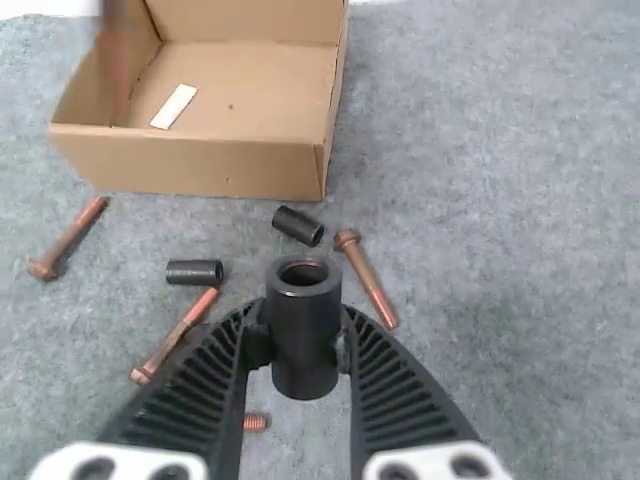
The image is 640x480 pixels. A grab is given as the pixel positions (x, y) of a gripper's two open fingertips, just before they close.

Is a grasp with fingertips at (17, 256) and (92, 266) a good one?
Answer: Yes

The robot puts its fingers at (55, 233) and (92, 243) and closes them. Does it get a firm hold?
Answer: Yes

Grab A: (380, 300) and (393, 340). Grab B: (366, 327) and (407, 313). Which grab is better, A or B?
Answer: B

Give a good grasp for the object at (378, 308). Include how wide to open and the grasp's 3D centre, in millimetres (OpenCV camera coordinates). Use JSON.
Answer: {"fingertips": [[345, 292], [387, 270]], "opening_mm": 33, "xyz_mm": [26, 28, 306]}

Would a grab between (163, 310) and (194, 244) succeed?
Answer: Yes

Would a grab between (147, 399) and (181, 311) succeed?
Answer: No

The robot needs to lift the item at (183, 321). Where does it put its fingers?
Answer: [[166, 321], [209, 333]]

